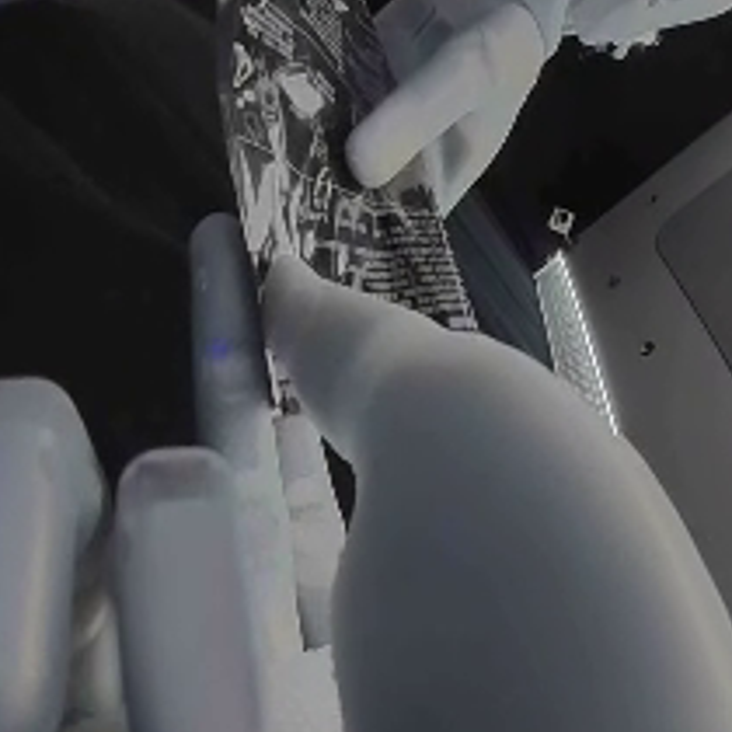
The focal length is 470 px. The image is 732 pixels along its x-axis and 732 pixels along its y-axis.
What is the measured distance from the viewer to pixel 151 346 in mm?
605

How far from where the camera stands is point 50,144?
23.88 inches

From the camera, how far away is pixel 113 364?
1.799 feet

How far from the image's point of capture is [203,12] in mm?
1174

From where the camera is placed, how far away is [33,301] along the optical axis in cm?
49.5

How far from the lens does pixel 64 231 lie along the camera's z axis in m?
0.57

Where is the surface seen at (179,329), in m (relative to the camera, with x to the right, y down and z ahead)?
(-0.269, -0.046, 0.651)

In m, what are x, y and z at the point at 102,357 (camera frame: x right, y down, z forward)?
(-0.331, -0.015, 0.541)

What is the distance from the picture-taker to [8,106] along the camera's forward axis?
1.877 feet

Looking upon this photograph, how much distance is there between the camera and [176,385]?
1.994ft

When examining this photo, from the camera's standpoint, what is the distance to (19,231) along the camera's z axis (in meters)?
0.52
